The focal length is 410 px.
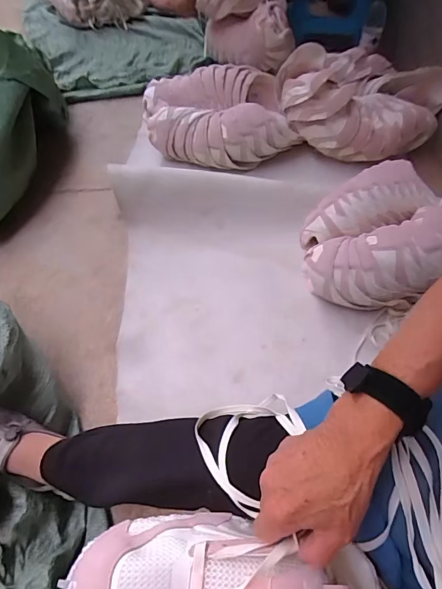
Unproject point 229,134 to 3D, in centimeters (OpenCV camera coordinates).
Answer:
(2.4, -41.3, 107.7)

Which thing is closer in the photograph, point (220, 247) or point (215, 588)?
point (215, 588)

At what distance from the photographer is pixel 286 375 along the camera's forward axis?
75.8cm

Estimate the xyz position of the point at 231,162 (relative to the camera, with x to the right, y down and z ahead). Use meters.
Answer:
(0.031, -0.354, 1.116)

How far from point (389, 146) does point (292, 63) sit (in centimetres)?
35.7

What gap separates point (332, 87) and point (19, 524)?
114.2 centimetres

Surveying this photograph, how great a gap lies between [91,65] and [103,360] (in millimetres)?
1294

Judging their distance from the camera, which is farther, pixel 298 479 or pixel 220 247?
pixel 220 247

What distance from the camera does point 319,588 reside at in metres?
0.300

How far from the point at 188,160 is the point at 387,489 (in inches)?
40.25

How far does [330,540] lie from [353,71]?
1.233m

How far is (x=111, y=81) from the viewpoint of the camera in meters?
1.492

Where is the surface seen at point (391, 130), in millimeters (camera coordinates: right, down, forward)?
(435, -416, 1028)

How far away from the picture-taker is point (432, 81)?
3.598 ft

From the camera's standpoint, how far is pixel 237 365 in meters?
0.779

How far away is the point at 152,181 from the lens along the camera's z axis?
0.989 m

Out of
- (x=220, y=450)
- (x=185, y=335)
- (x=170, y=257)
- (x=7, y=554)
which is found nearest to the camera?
(x=220, y=450)

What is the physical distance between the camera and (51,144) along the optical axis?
122.8 centimetres

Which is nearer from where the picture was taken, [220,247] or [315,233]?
[315,233]

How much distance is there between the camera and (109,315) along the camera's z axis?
2.921 ft

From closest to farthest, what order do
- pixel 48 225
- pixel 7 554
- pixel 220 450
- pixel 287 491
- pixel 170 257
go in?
pixel 287 491 → pixel 220 450 → pixel 7 554 → pixel 170 257 → pixel 48 225

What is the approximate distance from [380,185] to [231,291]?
0.388 m

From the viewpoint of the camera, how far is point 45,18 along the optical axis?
194.4 centimetres
